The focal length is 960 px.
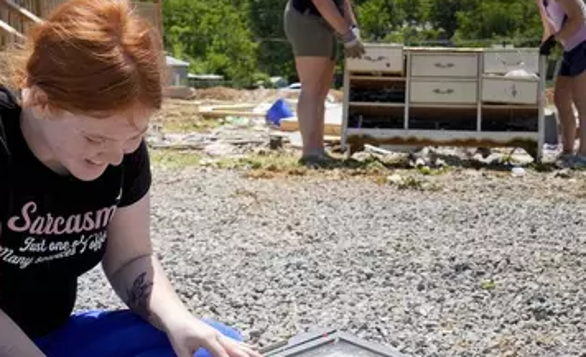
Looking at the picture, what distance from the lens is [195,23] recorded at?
50628 mm

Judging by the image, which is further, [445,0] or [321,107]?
[445,0]

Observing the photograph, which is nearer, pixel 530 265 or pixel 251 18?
pixel 530 265

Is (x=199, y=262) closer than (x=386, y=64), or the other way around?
(x=199, y=262)

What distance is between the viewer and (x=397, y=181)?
22.5ft

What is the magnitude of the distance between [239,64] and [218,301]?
138 ft

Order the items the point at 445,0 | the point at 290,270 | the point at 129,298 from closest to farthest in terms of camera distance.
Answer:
the point at 129,298, the point at 290,270, the point at 445,0

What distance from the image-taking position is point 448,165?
7.93 metres

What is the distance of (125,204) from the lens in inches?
91.5

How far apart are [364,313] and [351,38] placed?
432cm

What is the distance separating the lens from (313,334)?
2.38 metres

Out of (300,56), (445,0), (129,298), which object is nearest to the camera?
(129,298)

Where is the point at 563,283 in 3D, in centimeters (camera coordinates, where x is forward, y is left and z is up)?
(384, -109, -42)

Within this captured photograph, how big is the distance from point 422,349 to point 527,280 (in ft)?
3.43

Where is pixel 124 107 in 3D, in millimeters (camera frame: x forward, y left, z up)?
(1863, 327, 137)

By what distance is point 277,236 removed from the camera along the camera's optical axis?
5.00 meters

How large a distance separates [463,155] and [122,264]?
6.43m

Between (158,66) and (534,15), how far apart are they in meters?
54.7

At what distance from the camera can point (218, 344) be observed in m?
2.14

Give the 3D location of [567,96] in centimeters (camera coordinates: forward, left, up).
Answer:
(774, -220, 66)

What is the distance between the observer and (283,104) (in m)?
11.6

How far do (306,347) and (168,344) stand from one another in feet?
1.11

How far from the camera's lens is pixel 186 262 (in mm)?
4403
